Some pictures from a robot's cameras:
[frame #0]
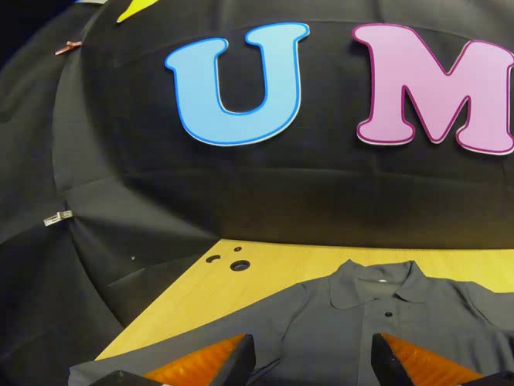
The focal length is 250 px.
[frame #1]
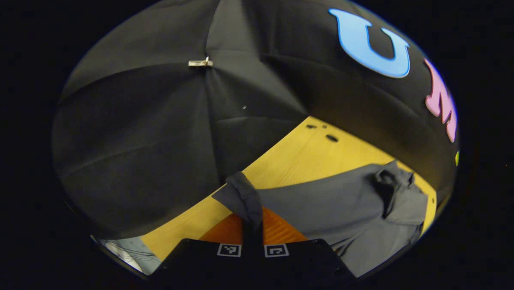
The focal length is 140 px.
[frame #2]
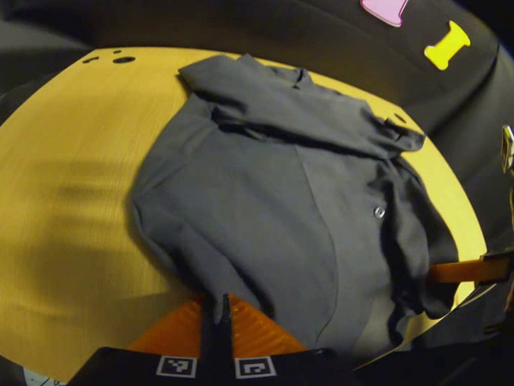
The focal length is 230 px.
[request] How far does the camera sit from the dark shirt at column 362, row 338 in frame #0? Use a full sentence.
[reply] The camera is separated from the dark shirt at column 362, row 338 in frame #0 by 30.8 centimeters.
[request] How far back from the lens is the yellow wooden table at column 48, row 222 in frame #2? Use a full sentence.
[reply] The camera depth at the yellow wooden table at column 48, row 222 in frame #2 is 14.9 centimeters.
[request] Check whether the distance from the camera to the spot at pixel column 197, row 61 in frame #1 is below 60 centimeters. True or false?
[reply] True
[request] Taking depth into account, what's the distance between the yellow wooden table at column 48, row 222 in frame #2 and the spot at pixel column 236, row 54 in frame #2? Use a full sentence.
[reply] The yellow wooden table at column 48, row 222 in frame #2 and the spot at pixel column 236, row 54 in frame #2 sit about 61.2 centimeters from each other.
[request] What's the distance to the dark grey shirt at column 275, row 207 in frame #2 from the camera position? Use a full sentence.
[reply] The z-distance from the camera to the dark grey shirt at column 275, row 207 in frame #2 is 23.8 centimeters.
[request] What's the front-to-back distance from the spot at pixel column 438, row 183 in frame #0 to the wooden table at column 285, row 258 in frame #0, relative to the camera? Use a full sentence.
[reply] Along the optical axis, the wooden table at column 285, row 258 in frame #0 is offset behind the spot at pixel column 438, row 183 in frame #0 by 19.9 centimeters.
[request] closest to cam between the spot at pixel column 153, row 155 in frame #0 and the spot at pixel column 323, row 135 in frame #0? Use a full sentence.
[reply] Between the spot at pixel column 153, row 155 in frame #0 and the spot at pixel column 323, row 135 in frame #0, the one closer to the camera is the spot at pixel column 323, row 135 in frame #0.
